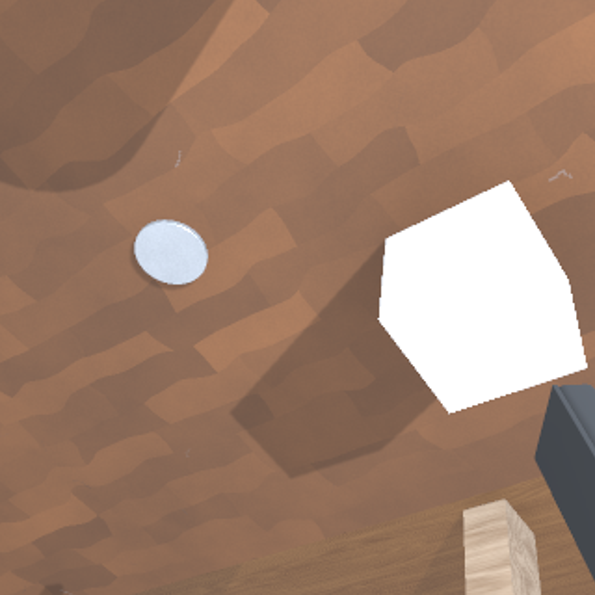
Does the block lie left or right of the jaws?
The answer is right.
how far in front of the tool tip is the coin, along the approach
13.8 centimeters or so.
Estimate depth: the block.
Maybe 19.6 centimeters.
